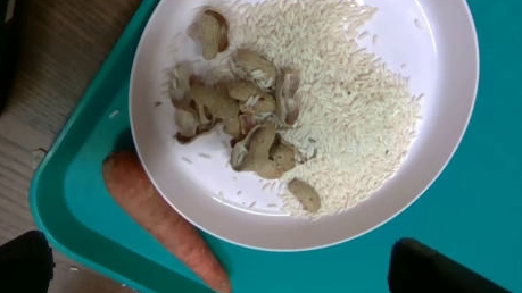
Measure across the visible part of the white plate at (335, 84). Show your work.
Real size ≈ 18.3 cm
Edges: (131, 84), (477, 84)
Apparent size = 477 - 131 = 346 px
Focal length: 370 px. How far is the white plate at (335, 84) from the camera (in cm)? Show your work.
Depth = focal length × real size / apparent size = 370 × 18.3 / 346 = 19.6 cm
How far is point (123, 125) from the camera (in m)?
0.213
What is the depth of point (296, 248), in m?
0.229
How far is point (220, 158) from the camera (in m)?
0.222
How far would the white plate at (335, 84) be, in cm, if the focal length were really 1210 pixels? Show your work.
Depth = focal length × real size / apparent size = 1210 × 18.3 / 346 = 64.0 cm
